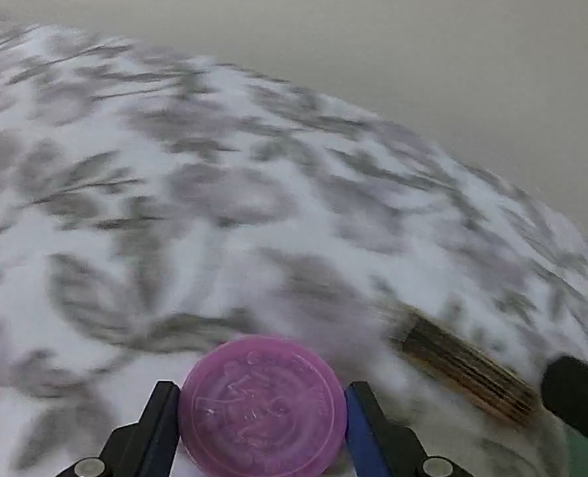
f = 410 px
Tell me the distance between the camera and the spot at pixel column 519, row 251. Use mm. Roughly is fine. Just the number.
253
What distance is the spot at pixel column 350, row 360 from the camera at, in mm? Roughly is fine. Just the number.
165
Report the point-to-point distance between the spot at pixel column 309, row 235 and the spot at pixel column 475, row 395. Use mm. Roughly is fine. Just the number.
112
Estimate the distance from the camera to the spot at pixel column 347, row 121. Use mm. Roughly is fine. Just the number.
296
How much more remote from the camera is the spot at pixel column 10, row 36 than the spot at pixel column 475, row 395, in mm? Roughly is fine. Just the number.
141
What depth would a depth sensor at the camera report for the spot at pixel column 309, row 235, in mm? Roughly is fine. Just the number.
207
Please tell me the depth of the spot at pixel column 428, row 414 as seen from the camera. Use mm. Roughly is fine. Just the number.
157
